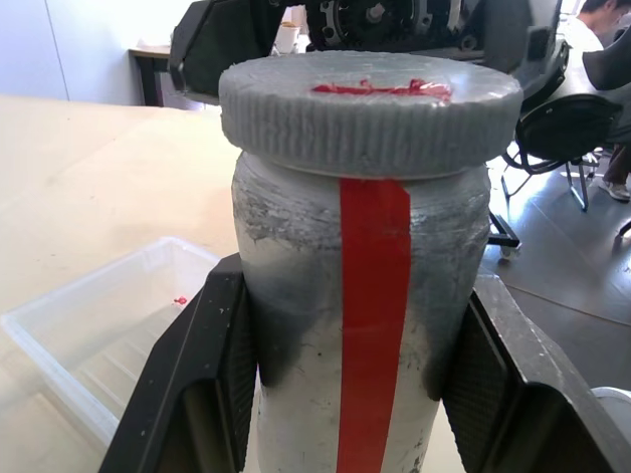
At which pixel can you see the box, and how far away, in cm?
(94, 330), 22.2 cm

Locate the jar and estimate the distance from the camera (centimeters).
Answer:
(360,326), 6.3 centimeters

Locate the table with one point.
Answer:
(84, 175)

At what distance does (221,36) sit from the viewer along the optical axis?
12.1cm

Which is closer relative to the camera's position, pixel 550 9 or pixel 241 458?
pixel 241 458

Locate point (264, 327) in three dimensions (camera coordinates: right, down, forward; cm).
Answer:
(-0.9, 1.7, 7.3)

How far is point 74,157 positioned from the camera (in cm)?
45.0

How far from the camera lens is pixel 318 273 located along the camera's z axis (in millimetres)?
60

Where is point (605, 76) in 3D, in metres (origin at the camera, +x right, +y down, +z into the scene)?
(0.190, -0.105, 0.257)

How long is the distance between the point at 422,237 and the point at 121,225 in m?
0.319

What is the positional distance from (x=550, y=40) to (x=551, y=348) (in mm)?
80

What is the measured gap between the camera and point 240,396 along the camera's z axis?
0.231 ft

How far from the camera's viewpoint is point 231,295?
7.2cm

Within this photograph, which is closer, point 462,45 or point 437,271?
point 437,271

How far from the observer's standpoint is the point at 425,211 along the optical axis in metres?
0.058

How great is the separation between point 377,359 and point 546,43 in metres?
0.091

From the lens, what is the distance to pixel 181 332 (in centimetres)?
6.7

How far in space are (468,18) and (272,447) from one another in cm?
14.1

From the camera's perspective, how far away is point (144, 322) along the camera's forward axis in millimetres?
232

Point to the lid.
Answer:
[370, 113]

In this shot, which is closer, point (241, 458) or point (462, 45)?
point (241, 458)
